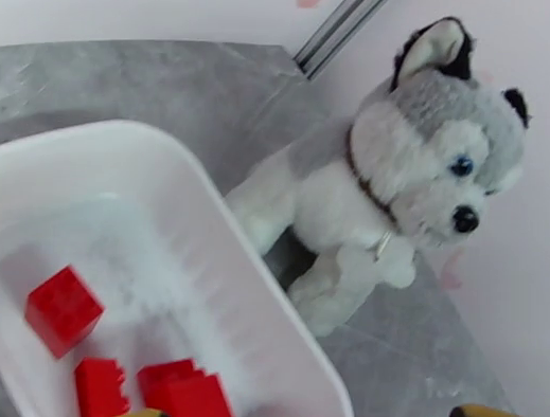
[request] Quick one: depth of the point at column 31, row 8? Measure in centimetres. A rough figure will do.
[reply] ~29 centimeters
[request] Check whether the distance from the camera to the white tray at column 218, row 295 is below 60 centimeters. (yes/no)
[reply] yes
[request] What's the distance from my viewpoint to the point at column 311, row 53? Measure in centimetres. A rough figure will do.
[reply] ~58 centimeters
[request] Say the depth of the point at column 370, row 65. Measure in centimetres. A rough figure will do.
[reply] ~55 centimeters
[request] How far is the point at column 370, row 65 located from the point at column 312, row 209? Measure in centimetres. A rough figure will do.
[reply] ~33 centimeters
[request] Which is farther out, the point at column 101, row 270 or the point at column 355, row 358?
[reply] the point at column 355, row 358
